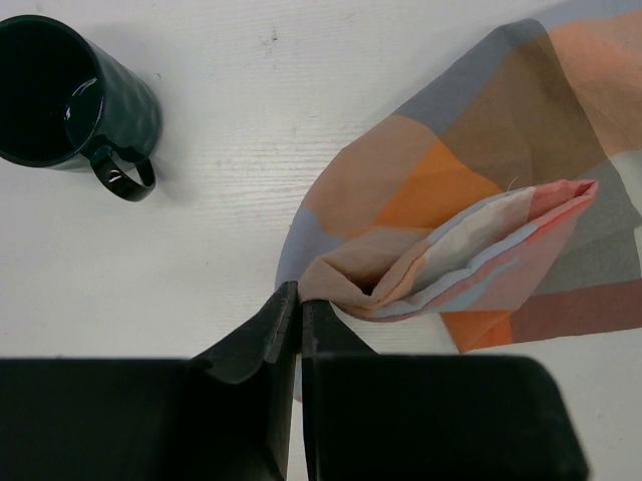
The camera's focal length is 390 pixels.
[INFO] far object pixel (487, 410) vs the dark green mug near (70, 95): The dark green mug near (70, 95).
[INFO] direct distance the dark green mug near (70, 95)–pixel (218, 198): 0.139 metres.
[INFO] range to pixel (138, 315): 0.325 metres.
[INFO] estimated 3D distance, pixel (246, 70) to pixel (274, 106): 0.036 metres.
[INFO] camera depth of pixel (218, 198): 0.312 metres.
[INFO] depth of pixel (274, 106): 0.303 metres.
